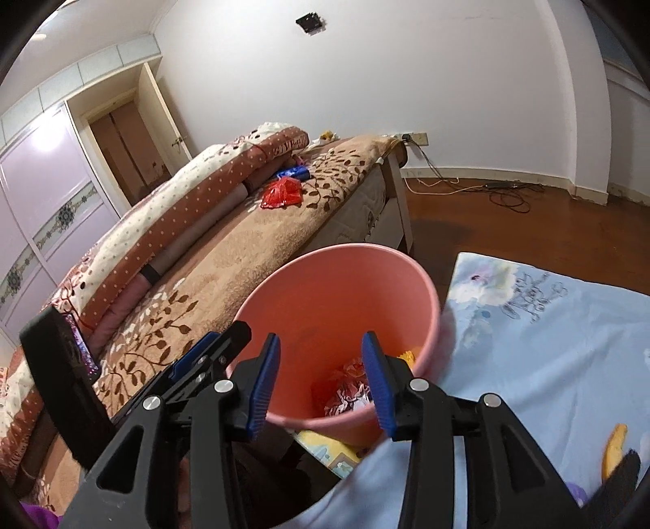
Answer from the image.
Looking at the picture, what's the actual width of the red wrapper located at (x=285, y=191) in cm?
8.9

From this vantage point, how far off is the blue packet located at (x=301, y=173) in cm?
57.7

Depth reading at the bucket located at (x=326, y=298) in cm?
34.6

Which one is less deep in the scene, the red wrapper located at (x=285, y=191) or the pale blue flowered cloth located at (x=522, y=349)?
pale blue flowered cloth

